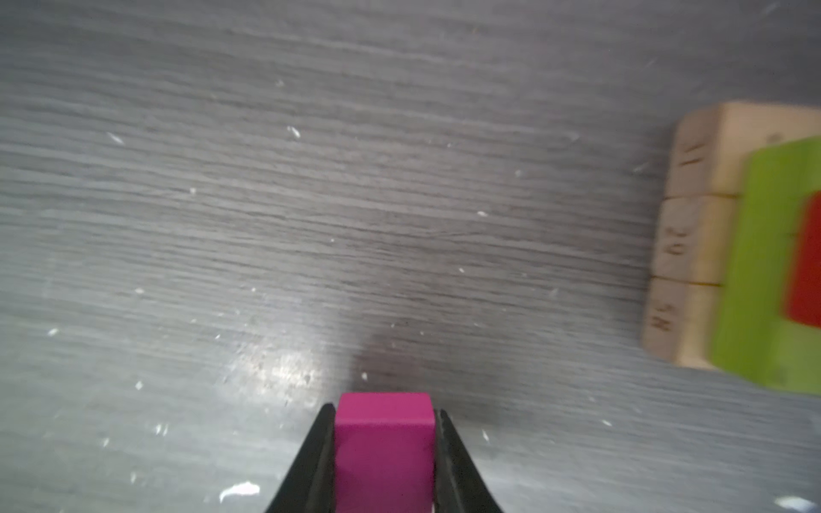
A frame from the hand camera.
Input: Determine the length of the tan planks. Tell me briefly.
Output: It's about 0.024 m long.
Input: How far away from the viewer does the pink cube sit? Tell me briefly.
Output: I'd say 0.082 m.
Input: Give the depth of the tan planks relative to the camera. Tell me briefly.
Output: Close to 0.087 m.
